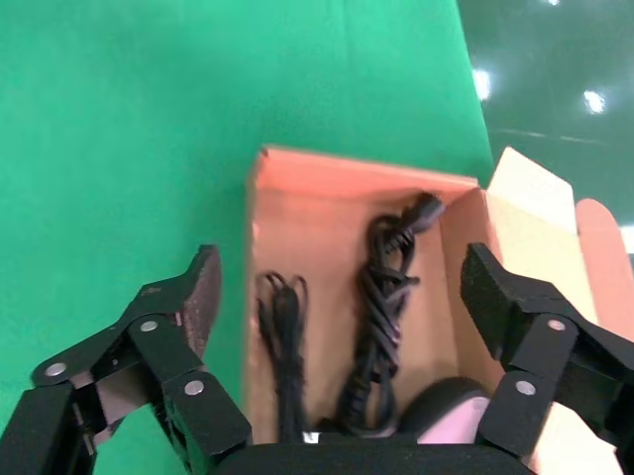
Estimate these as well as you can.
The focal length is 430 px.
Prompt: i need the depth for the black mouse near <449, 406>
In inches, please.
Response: Around 11 in

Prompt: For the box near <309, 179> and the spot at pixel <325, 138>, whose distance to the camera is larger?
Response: The spot at pixel <325, 138>

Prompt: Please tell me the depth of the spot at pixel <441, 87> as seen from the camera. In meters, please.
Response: Around 0.43 m

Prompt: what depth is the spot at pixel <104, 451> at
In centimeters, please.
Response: Around 23 cm

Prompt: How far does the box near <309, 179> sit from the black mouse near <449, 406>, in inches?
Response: Around 7 in

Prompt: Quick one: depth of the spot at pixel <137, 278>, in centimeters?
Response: Around 27 cm

